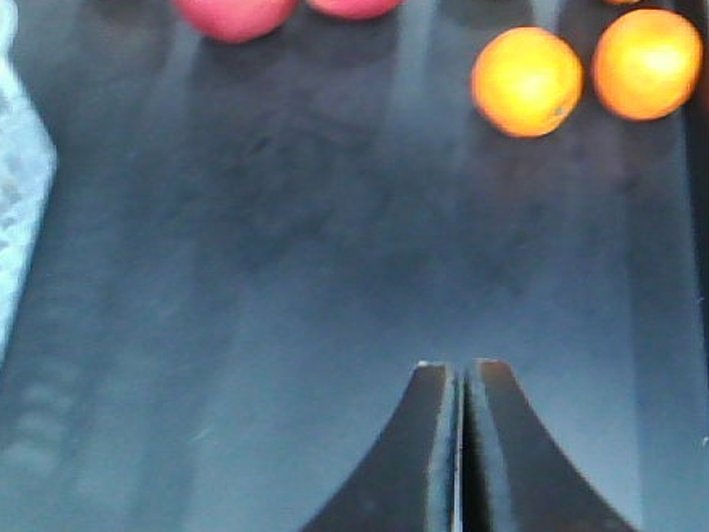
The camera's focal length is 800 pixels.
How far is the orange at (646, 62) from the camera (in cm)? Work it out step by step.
True size ≈ 7.6 cm
Edge pixels: (646, 8), (646, 118)
Apparent size = 118 − 8 = 110 px
Depth = focal length × true size ÷ apparent size = 800 × 7.6 ÷ 110 = 55.3 cm
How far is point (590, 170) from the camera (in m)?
0.569
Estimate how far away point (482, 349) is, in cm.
49.5
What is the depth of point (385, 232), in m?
0.535
